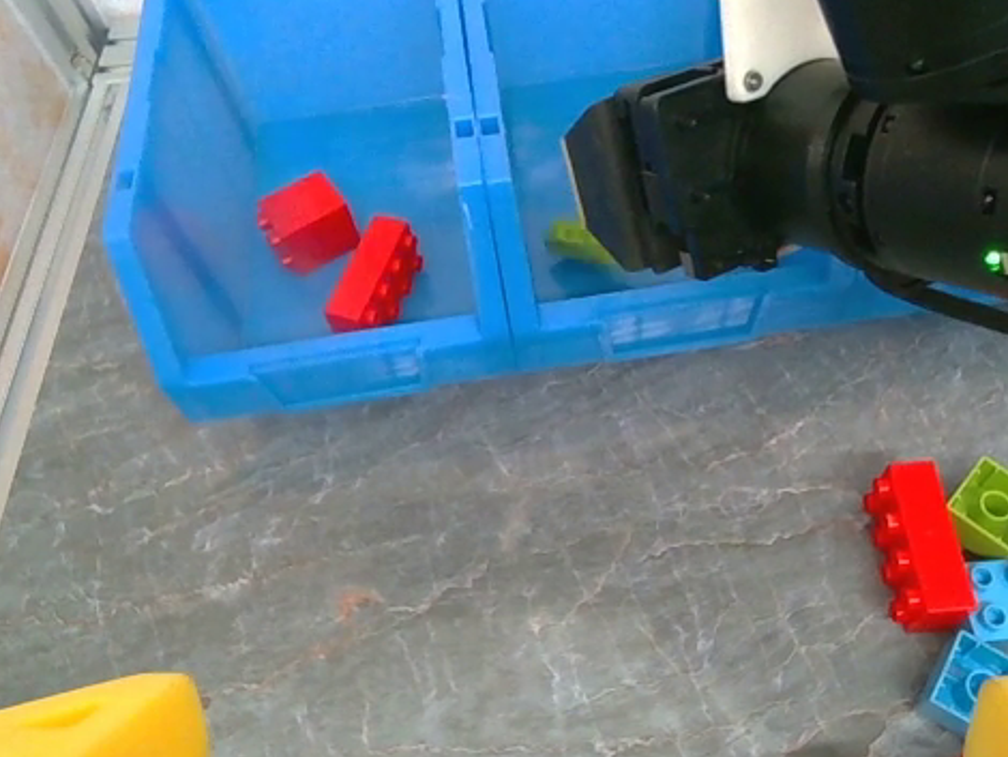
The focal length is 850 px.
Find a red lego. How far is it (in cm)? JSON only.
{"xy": [923, 573], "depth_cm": 32.6}
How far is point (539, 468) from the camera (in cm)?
39.3
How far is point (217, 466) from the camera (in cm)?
40.2
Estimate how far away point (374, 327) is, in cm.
40.6
